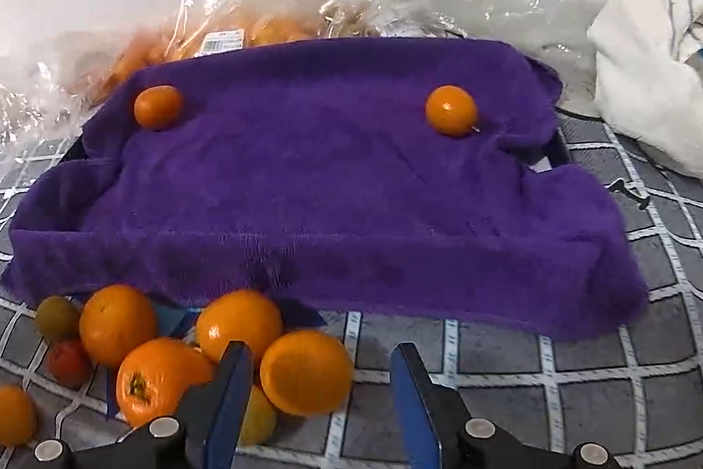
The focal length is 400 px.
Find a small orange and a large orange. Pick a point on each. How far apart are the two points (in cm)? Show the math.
Small orange: at (117, 321), depth: about 15.8 cm
Large orange: at (248, 318), depth: about 15.0 cm
Gap in the image plane: about 6.3 cm
Depth gap = 15.8 - 15.0 = 0.8 cm
Distance = sqrt(gap in the image plane^2 + depth gap^2) = sqrt(6.3^2 + 0.8^2) = 6.4 cm
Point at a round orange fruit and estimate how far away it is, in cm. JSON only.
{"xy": [6, 414], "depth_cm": 13.5}
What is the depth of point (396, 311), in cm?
16.6
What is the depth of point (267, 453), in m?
0.137
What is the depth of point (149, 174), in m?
0.257
